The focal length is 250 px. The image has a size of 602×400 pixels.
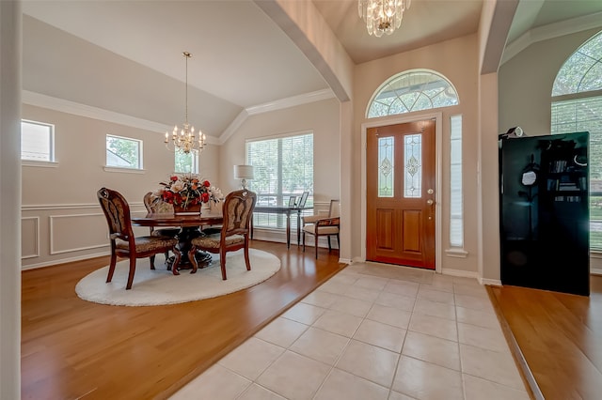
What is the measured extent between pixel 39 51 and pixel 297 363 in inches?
181

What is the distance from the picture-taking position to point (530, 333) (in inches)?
73.8

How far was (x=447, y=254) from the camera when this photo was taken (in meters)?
3.25

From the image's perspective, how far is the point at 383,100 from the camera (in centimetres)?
368

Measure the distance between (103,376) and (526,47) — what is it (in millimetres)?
5549

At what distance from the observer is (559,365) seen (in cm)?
153

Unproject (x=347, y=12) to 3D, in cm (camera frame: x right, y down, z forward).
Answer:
(52, -210, 278)

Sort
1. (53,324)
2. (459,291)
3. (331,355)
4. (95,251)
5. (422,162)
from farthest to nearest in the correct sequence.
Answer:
1. (95,251)
2. (422,162)
3. (459,291)
4. (53,324)
5. (331,355)

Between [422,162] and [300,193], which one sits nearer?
[422,162]

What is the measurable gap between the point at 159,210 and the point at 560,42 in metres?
6.16

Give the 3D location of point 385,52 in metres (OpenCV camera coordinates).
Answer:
(1.17, -2.06, 3.47)

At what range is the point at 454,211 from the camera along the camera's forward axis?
3.23 m

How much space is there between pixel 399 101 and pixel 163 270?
4004 mm

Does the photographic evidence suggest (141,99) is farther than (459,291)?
Yes

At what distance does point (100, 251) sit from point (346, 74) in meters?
4.83

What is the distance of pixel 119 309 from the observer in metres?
2.25

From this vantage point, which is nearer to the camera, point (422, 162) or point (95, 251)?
point (422, 162)

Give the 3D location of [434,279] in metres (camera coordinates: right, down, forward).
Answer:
(1.62, 0.97, 3.04)

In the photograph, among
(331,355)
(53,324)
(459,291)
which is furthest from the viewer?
(459,291)

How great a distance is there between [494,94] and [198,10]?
3459 mm

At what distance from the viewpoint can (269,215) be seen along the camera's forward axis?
5527 mm

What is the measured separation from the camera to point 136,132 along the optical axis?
4.68 metres

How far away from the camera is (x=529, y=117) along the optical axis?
3371 millimetres
